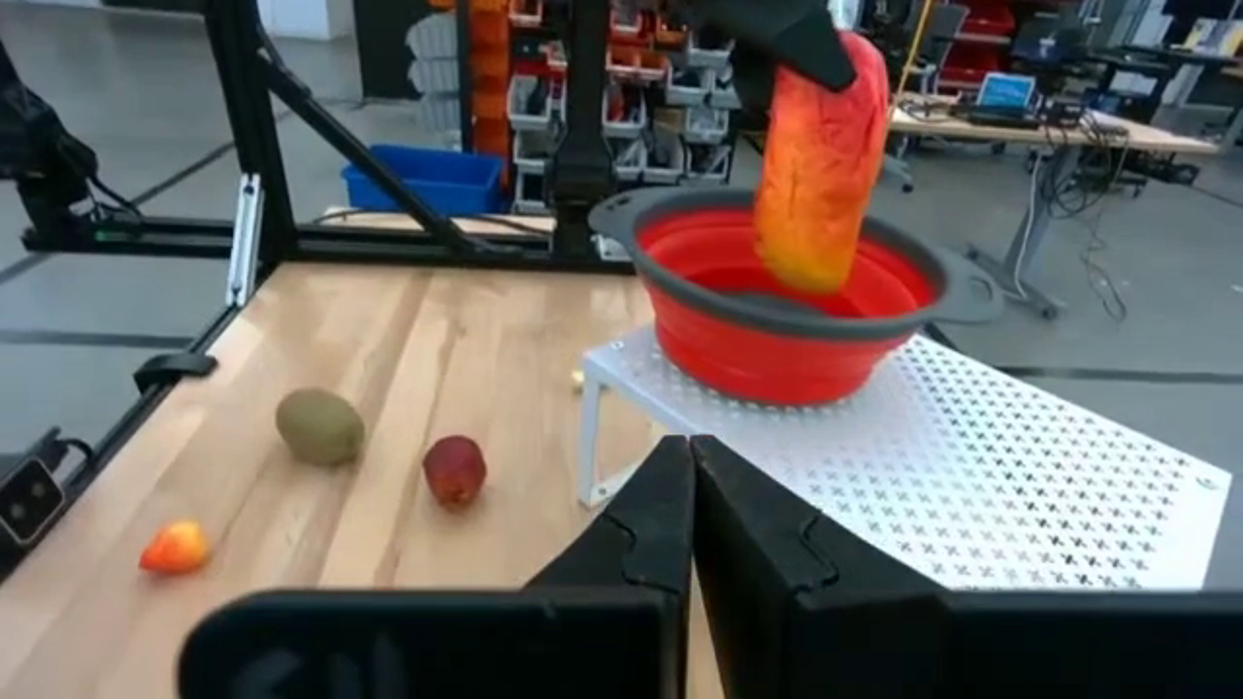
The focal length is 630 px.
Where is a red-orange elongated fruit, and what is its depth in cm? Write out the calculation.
Location: (826, 125)
Edges: (765, 152), (879, 170)
Size in the image = sqrt((879 - 765)**2 + (170 - 152)**2) = 115 px
Actual size ~ 5.2 cm
Distance from the camera = focal length * actual size / size in the image = 630 * 5.2 / 115 = 28.5 cm
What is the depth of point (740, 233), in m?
0.459
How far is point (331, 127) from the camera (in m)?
0.687
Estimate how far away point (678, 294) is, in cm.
32.2
